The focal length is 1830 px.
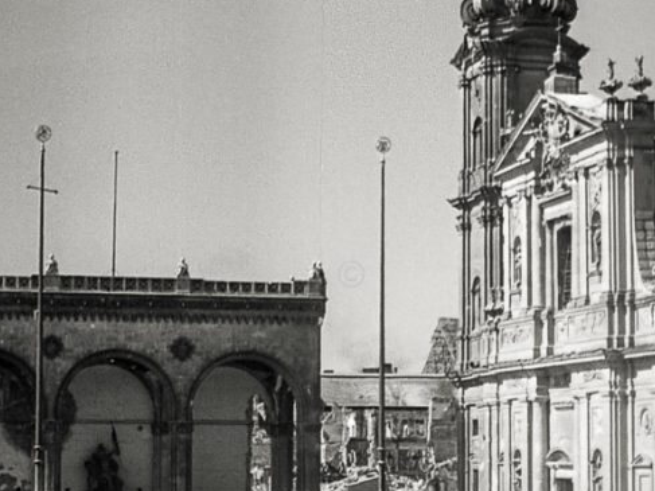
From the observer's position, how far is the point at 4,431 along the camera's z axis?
7761 centimetres

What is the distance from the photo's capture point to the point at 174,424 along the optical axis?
7665 centimetres

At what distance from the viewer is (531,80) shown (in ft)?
236

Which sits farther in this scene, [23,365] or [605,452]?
[23,365]

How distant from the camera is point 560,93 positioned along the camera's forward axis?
2530 inches

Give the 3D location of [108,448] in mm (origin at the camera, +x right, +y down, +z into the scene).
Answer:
(-9498, 8799, 79418)

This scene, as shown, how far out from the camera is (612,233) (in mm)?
58499

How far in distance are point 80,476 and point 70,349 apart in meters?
6.96

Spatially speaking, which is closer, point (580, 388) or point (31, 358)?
point (580, 388)

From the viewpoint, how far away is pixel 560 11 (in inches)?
2823

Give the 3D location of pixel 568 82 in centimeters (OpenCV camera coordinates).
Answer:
(848, -573, 6457)

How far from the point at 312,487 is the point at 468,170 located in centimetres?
1482

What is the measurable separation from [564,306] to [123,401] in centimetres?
2415

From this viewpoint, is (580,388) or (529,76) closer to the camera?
(580,388)

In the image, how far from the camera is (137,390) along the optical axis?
79948mm

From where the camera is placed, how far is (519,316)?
66.4m

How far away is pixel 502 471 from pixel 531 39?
16.9 m

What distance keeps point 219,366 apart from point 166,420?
408 cm

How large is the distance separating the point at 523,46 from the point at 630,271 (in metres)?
16.4

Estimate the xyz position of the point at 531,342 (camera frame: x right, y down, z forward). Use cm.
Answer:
(725, 344, 6492)

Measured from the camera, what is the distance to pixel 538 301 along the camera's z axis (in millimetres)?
65071
